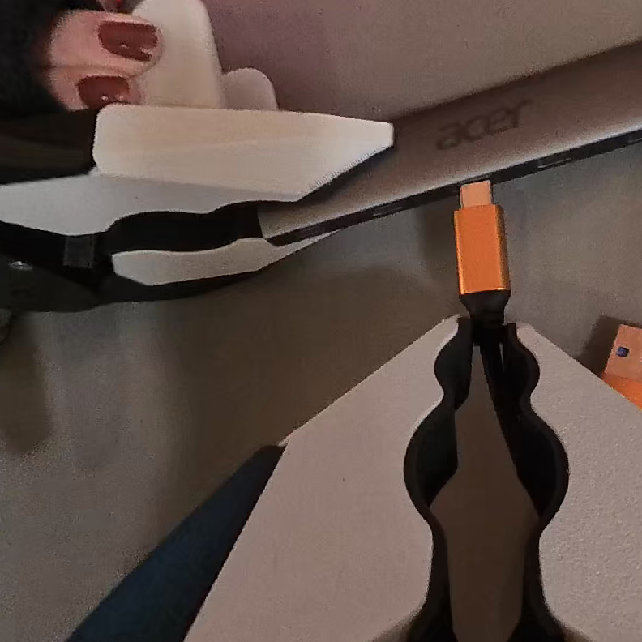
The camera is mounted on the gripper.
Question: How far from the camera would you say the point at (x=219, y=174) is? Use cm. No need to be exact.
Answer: roughly 16 centimeters

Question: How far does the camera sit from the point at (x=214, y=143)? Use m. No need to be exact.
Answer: roughly 0.16 meters

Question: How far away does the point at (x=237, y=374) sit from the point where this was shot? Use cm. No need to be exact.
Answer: roughly 22 centimeters

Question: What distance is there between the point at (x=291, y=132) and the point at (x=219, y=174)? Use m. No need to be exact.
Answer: roughly 0.02 meters

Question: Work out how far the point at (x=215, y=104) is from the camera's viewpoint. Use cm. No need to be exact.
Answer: roughly 17 centimeters

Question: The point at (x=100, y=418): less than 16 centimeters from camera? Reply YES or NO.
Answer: NO

